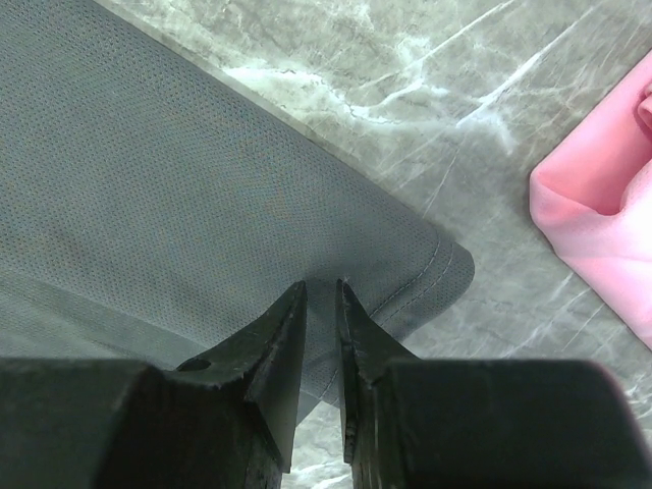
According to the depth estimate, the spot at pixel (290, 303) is 121 millimetres from the camera.
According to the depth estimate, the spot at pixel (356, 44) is 122 millimetres from the camera.
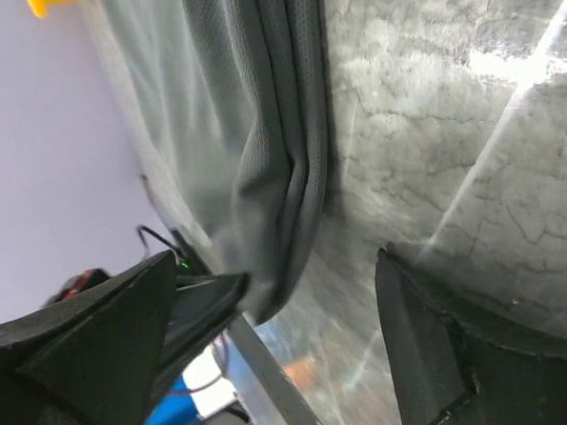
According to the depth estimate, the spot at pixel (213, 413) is 2320 millimetres from the camera.
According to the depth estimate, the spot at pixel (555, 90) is 74 millimetres from the camera.
